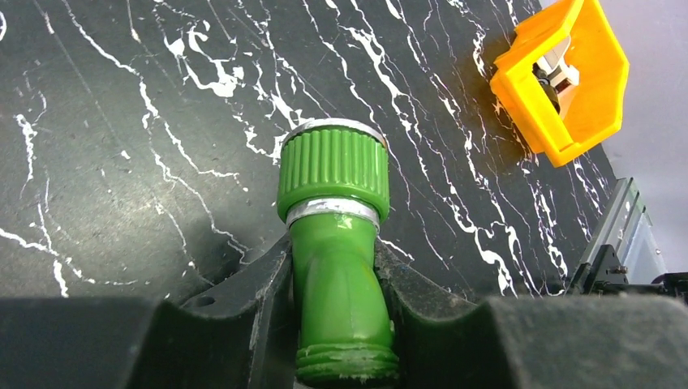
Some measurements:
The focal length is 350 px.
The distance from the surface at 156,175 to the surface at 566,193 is 45 centimetres.
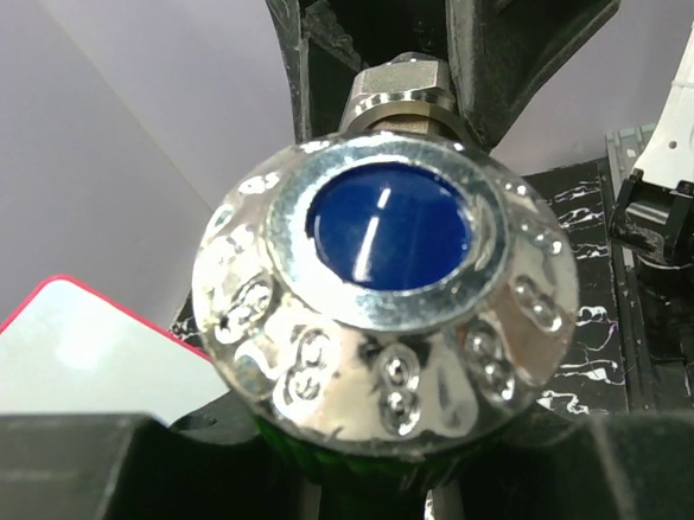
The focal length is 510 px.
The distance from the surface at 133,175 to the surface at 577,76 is 73 centimetres.
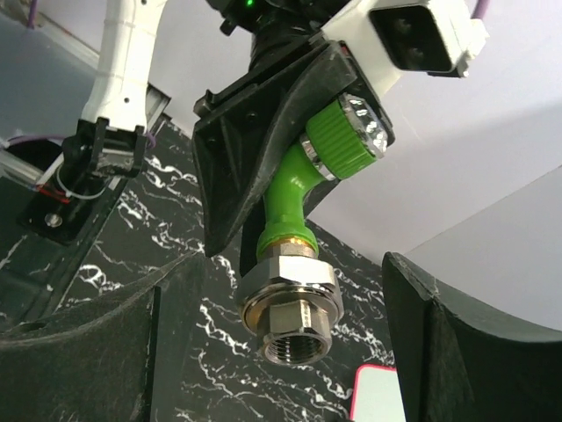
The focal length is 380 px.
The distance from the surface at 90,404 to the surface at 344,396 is 73 centimetres.
